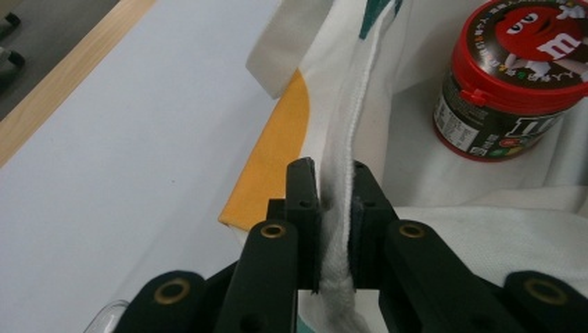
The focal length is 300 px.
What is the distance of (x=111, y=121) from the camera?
28.1 cm

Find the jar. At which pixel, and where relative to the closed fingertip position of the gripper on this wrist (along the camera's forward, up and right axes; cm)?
(508, 78), offset (2.2, 4.7, 8.7)

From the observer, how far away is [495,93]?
140mm

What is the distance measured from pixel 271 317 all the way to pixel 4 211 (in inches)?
13.05

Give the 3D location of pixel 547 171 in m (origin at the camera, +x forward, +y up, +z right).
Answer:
(0.183, -0.003, 0.155)

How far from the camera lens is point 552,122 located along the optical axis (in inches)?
6.06

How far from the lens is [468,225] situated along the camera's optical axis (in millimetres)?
164

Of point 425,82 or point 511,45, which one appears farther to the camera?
point 425,82

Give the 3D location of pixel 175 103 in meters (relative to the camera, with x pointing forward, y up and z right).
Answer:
(0.273, 0.058, -0.108)

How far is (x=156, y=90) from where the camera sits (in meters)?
0.285

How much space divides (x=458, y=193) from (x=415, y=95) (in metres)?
0.079

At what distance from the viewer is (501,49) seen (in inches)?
5.53

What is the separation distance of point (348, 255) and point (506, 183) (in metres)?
0.159

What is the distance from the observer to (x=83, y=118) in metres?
0.291

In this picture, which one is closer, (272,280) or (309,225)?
(272,280)

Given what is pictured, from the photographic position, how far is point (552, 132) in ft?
0.621

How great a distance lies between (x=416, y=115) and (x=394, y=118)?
0.051ft

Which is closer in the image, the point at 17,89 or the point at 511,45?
the point at 511,45
